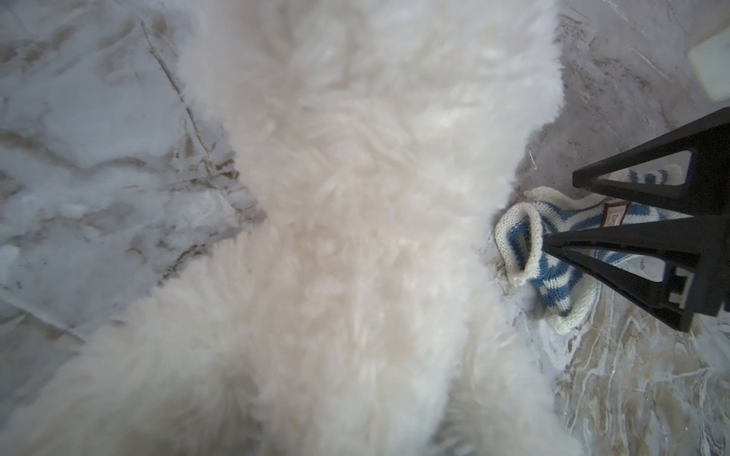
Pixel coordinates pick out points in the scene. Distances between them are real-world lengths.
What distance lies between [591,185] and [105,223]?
333 mm

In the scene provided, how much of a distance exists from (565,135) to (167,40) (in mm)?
331

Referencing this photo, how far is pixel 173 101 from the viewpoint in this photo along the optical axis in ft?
0.528

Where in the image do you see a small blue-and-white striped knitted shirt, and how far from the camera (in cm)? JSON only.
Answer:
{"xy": [560, 288], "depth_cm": 19.0}

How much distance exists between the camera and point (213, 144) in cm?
16.3

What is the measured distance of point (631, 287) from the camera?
0.515 ft

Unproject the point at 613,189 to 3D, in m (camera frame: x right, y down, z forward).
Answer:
(0.193, -0.036, 0.196)

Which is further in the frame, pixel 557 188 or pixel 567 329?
pixel 557 188

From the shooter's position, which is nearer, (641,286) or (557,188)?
(641,286)

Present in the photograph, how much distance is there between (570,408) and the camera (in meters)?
0.200

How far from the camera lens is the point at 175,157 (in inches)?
6.15

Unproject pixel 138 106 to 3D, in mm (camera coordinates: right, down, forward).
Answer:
(-134, -76, 156)

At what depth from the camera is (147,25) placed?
164mm

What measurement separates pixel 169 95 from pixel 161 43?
3.4 cm

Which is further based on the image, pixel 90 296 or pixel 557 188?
pixel 557 188

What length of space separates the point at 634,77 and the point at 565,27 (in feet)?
0.325

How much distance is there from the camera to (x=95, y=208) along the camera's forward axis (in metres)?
0.142

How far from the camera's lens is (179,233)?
0.151 m
